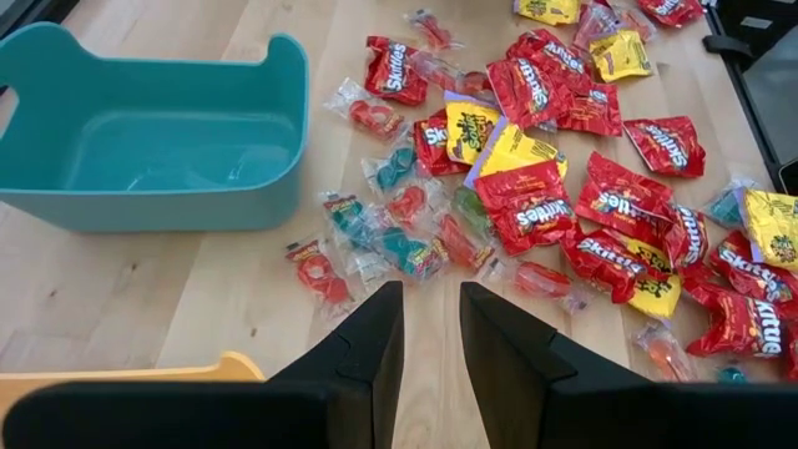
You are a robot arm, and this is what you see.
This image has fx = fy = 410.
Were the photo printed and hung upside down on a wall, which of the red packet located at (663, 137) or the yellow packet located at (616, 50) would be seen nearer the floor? the yellow packet
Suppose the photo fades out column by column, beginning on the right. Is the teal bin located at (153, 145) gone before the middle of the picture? no
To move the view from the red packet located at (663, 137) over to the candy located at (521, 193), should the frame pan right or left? left
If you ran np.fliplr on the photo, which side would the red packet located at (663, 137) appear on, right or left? left
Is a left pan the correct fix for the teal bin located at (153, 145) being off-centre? yes
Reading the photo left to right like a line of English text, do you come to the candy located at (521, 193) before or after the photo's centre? after
